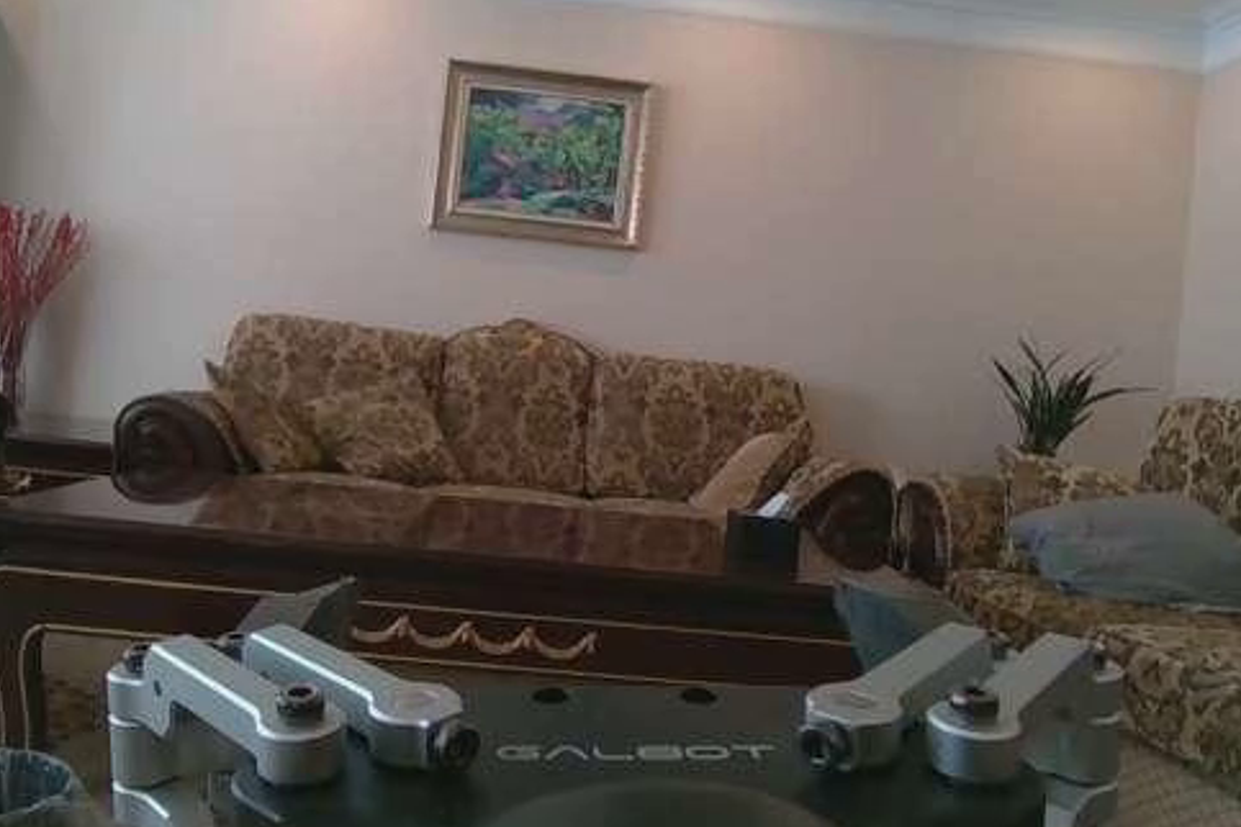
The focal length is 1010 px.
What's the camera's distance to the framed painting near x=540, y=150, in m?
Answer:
3.857 metres
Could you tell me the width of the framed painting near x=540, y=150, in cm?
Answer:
78.6 centimetres
